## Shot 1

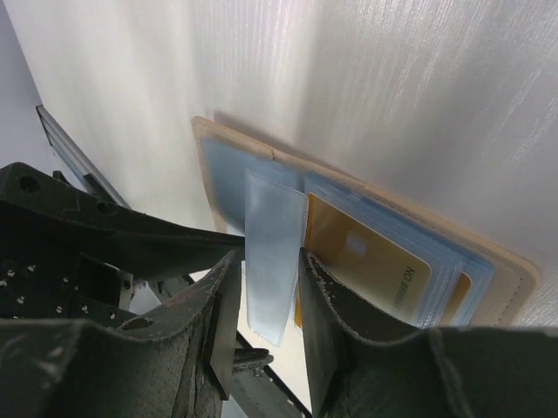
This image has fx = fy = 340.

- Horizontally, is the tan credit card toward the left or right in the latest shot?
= right
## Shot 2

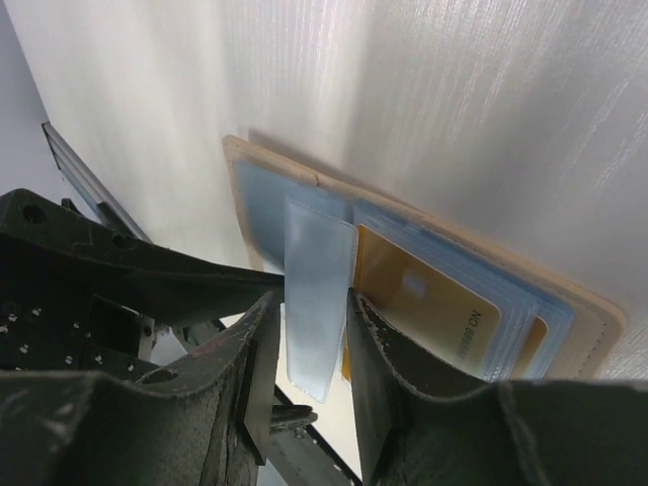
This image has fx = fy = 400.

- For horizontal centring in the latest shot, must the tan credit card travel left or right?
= left
